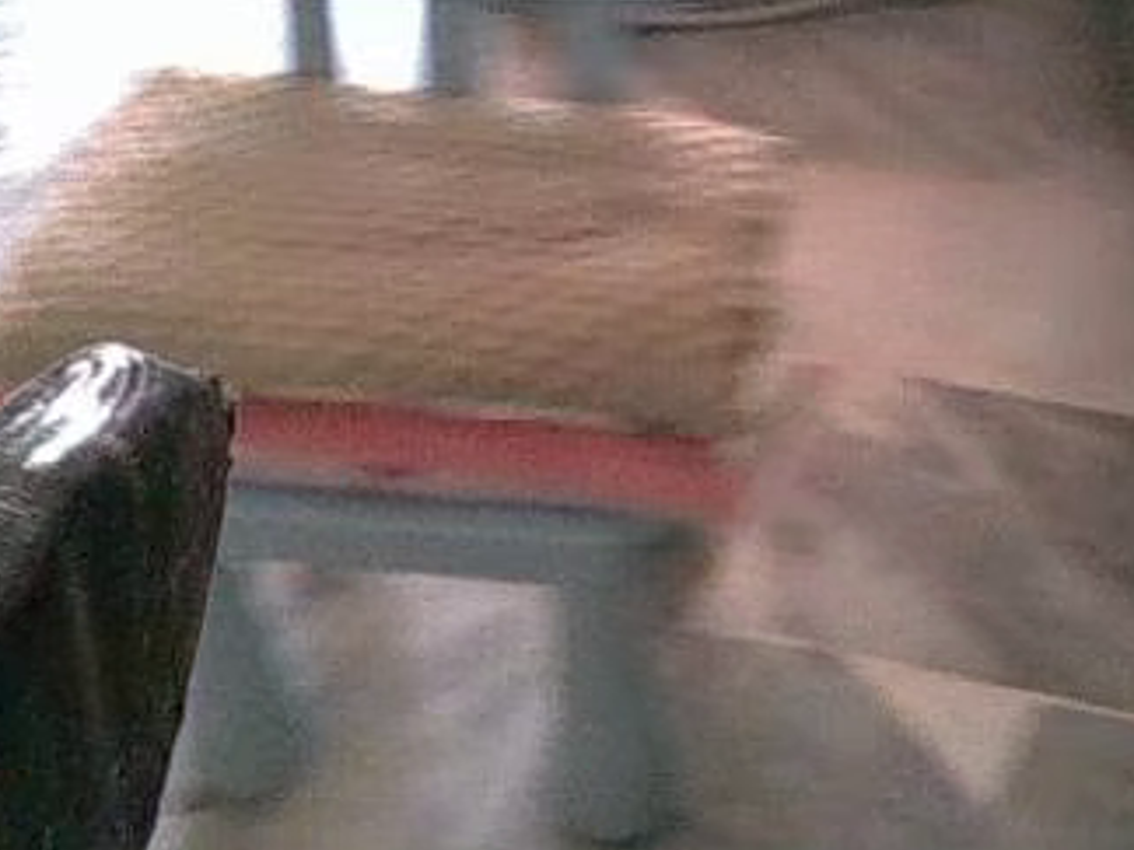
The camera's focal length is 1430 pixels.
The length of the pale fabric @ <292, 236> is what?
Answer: approximately 17 inches
